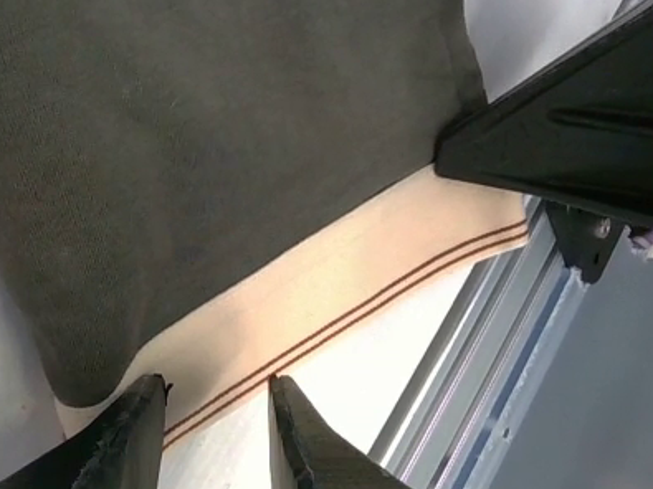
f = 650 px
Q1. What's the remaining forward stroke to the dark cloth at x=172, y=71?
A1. Approximately 4.3 centimetres.

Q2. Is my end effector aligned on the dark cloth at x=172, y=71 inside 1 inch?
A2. No.

